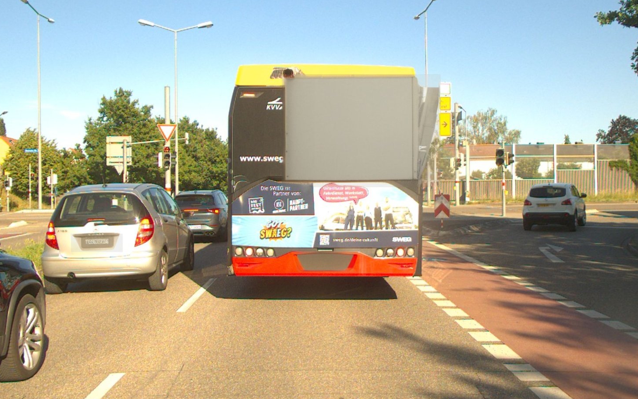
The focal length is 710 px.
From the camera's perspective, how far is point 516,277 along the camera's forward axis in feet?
40.4

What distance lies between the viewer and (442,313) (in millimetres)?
8685

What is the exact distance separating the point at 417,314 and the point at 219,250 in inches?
367

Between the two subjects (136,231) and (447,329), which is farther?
(136,231)

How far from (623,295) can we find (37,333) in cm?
809

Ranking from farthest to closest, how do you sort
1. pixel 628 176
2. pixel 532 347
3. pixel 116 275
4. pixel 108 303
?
pixel 628 176
pixel 116 275
pixel 108 303
pixel 532 347

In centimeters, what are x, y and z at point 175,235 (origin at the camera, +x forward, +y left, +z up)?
(1156, 234, -55)

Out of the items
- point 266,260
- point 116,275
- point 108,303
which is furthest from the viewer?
point 116,275

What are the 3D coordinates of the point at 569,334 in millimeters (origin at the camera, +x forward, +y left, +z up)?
(7483, -2655, -1363)

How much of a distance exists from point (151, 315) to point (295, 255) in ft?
6.26

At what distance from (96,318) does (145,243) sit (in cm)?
196

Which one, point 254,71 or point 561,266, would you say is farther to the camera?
point 561,266

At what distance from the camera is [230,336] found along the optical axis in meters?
7.29

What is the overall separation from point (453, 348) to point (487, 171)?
60.3m

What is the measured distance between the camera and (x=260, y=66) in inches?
360

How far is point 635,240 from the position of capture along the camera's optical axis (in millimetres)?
18725

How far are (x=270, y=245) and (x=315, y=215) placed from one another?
0.68 meters

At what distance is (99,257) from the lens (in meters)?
10.3

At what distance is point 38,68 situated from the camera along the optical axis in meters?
44.6

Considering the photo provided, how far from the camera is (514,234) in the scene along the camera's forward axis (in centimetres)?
2279

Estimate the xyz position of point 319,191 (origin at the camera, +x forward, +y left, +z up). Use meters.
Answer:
(9.04, 0.00, 0.10)

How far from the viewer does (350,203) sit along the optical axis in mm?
9015

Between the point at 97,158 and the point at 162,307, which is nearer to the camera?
the point at 162,307
